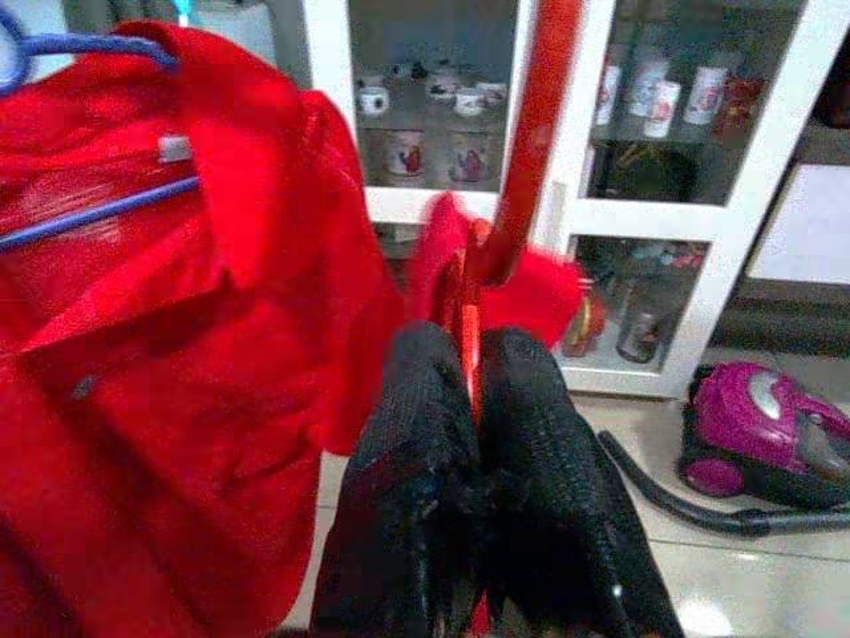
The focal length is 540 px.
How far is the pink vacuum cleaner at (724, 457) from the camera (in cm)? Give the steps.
True size ≈ 27.5 cm
Edge pixels: (724, 364), (724, 532)
Size in pixels = 532 − 364 = 168 px
Distance = focal length × true size ÷ size in pixels = 540 × 27.5 ÷ 168 = 88.4 cm
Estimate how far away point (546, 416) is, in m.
0.068
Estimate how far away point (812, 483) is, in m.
0.839
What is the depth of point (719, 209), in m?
0.806
